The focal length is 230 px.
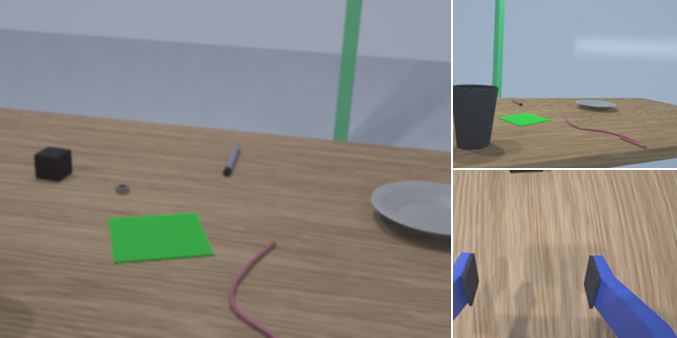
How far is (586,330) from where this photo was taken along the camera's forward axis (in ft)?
0.630

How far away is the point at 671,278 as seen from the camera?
0.675ft

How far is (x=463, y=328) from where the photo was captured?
0.189 m

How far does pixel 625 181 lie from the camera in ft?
0.768

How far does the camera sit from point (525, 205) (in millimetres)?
225

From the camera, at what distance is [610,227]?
219 millimetres

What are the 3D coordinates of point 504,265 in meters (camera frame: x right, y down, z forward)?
(-0.057, 0.011, 0.207)

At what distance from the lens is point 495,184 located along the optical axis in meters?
0.232

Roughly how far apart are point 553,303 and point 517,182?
134mm

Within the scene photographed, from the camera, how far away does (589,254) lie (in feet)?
0.693

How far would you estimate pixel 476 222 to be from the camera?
21.9 cm

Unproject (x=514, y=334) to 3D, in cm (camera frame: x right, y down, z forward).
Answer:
(-4.4, 7.2, 19.0)

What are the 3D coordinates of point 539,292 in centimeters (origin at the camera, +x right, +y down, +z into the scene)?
(-2.3, 3.5, 20.1)
